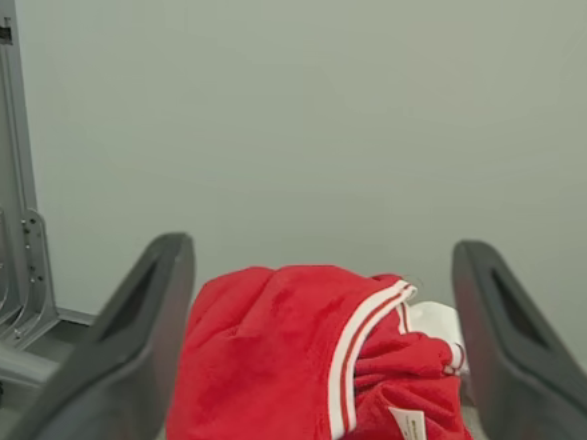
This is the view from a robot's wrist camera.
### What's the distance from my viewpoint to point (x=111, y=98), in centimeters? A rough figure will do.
Around 64 centimeters.

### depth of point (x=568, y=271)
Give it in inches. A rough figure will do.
26 inches or so.

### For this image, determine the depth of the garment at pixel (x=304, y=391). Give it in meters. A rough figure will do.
Roughly 0.36 meters from the viewpoint.

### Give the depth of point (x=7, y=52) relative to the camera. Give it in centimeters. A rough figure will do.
64 centimeters from the camera.

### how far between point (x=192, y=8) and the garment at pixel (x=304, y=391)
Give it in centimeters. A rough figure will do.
The distance is about 39 centimeters.

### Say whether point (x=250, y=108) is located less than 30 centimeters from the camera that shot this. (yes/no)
No.

